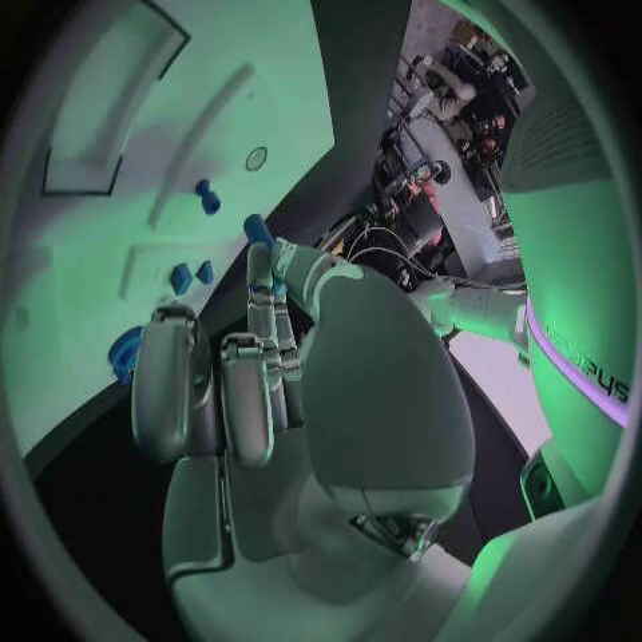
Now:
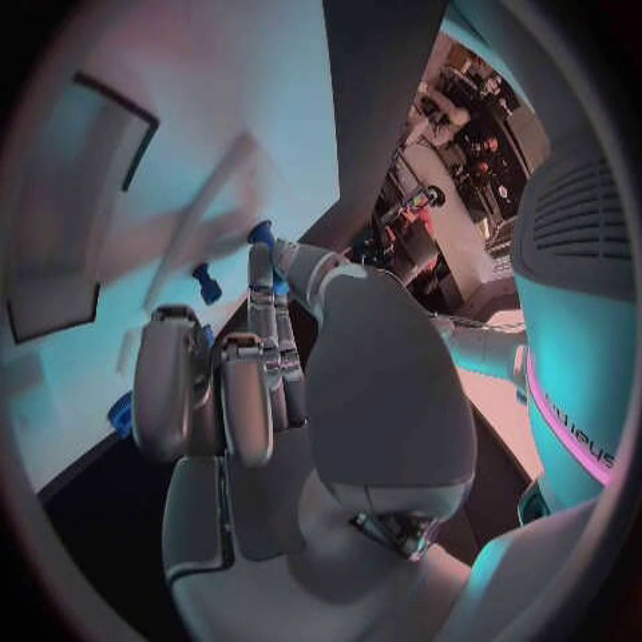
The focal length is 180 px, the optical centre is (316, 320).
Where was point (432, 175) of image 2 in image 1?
[437, 149]
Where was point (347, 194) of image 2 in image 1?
[342, 143]
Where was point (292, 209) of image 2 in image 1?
[287, 144]
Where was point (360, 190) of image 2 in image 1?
[356, 142]
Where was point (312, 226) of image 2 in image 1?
[309, 171]
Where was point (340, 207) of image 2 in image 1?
[336, 158]
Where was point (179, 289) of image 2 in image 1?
[183, 202]
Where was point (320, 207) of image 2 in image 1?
[315, 151]
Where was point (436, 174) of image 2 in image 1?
[441, 148]
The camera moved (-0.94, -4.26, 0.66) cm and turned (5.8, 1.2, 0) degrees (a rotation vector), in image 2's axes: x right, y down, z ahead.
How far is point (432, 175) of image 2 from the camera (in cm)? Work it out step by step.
Match in image 1: (437, 149)
Lens distortion: too large to triangulate
Estimated depth ≈ 187.9 cm
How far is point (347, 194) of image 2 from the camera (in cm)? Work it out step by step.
Match in image 1: (342, 143)
Lens distortion: too large to triangulate
Estimated depth ≈ 22.1 cm
